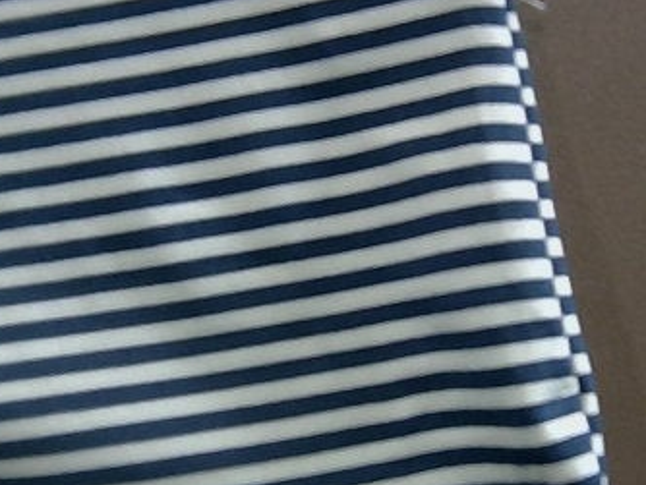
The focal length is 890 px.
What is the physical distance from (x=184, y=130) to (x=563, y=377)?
0.237 ft

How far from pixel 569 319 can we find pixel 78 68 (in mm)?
89

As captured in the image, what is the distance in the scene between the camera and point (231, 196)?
0.482ft

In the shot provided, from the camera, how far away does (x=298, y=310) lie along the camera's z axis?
144 mm

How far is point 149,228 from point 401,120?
4.4 cm

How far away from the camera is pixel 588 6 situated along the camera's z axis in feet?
0.478

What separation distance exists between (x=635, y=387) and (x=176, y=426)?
74 mm

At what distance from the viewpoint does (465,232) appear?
0.139 metres

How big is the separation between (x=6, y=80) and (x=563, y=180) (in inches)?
3.65

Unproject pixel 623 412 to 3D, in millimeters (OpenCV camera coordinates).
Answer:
(49, 28, 142)

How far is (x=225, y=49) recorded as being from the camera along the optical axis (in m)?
0.149

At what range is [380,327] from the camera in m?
0.141

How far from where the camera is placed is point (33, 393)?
14.7 cm

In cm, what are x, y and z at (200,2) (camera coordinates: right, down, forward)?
(-2.0, -3.9, 15.1)

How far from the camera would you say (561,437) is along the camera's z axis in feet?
0.435

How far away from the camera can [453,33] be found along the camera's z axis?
14.2cm

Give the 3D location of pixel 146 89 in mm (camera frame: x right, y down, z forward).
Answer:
(-28, -25, 151)
